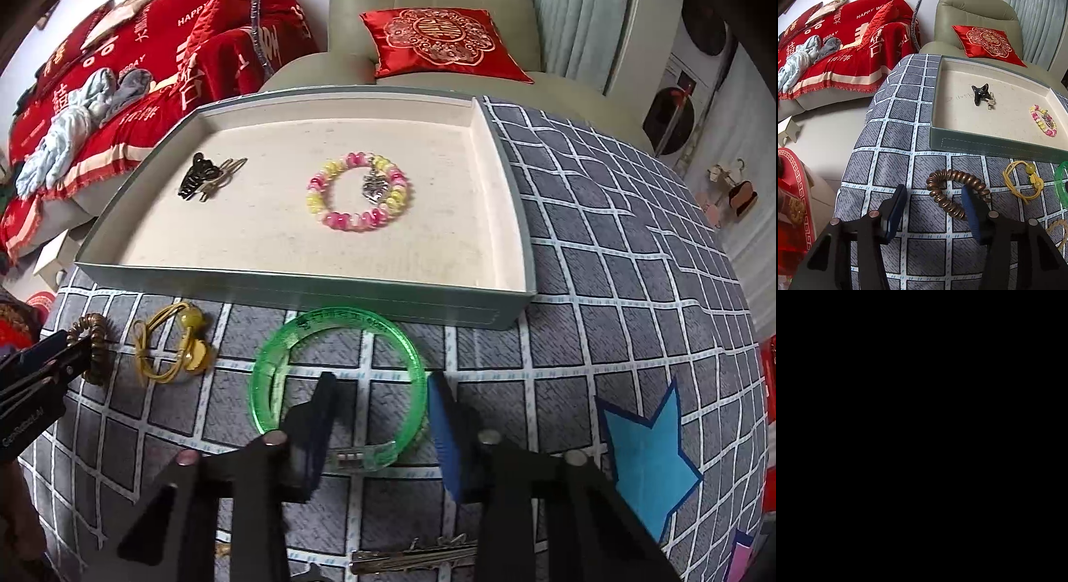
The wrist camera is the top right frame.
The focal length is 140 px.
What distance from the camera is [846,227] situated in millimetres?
65

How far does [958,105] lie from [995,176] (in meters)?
0.11

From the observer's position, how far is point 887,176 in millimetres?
131

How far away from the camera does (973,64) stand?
9.39 inches

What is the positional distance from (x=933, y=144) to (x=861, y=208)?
95 mm

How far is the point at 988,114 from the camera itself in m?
0.18

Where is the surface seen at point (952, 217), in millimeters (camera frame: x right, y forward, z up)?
(26, 109, -65)

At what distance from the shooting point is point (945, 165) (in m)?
0.14

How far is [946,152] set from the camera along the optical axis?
14.8 centimetres

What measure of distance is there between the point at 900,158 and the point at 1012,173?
0.415 ft

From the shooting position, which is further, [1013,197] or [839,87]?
[839,87]

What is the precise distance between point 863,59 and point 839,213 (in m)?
0.81

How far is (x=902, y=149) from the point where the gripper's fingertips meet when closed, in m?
0.05

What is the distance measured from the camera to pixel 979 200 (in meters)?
0.08

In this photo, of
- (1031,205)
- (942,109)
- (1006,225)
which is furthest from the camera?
(942,109)

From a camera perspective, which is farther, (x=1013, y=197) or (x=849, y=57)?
(x=849, y=57)

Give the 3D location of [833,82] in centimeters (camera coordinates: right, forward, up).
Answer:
(-58.2, 68.4, 41.0)

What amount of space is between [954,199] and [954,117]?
102 mm

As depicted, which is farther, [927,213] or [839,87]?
[839,87]

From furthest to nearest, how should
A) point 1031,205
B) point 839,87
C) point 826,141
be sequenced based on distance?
point 826,141, point 839,87, point 1031,205

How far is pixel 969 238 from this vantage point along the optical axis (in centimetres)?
9.6

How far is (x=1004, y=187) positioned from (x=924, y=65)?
0.952ft

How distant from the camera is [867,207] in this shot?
0.11 metres

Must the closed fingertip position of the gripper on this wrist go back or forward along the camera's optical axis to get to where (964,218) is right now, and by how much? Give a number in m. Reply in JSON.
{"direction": "back", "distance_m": 0.022}

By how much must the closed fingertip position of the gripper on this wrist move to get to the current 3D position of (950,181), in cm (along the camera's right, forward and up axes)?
(1.7, 0.1, 0.6)

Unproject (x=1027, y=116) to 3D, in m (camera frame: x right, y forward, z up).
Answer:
(0.176, 0.181, 0.051)

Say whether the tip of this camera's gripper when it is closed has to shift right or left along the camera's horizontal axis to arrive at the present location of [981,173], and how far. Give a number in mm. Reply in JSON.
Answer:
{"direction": "right", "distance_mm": 51}
